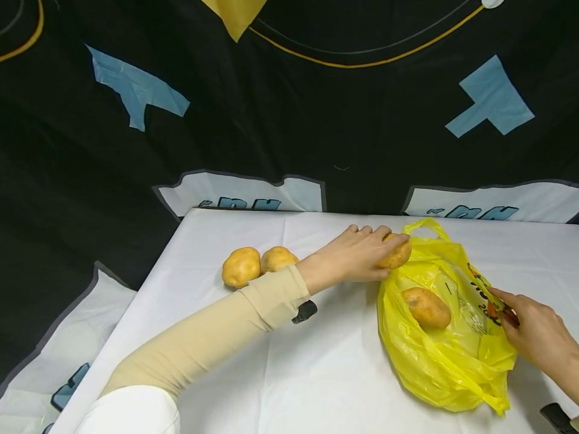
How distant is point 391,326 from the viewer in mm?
417

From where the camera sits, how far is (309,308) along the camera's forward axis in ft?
1.317

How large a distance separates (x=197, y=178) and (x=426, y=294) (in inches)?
21.30

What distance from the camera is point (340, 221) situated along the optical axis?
0.696 meters

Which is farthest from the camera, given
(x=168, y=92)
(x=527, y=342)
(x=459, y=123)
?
(x=168, y=92)

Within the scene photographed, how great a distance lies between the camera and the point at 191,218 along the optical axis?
0.725m

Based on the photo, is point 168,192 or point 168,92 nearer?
point 168,92

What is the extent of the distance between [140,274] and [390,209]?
1.754 feet

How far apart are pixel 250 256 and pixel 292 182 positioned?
20.8 centimetres

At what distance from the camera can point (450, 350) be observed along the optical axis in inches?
13.82

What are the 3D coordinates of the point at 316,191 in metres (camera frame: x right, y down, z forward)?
(0.063, -0.066, 0.682)

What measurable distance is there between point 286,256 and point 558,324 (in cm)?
41.5

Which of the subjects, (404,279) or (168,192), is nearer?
(404,279)

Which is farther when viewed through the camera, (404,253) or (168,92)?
(168,92)

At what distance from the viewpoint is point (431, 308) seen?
445 millimetres

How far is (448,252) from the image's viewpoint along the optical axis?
542mm

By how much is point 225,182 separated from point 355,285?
1.227ft

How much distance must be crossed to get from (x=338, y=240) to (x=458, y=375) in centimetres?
23.8

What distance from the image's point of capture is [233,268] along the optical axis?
54.2 centimetres

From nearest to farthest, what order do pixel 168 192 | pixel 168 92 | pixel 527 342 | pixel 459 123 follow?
pixel 527 342, pixel 459 123, pixel 168 92, pixel 168 192

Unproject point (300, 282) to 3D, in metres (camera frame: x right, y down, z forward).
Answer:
(0.013, 0.087, 0.348)

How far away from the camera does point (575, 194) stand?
22.18 inches

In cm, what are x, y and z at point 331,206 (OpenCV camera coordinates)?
(10.1, -2.7, 69.6)
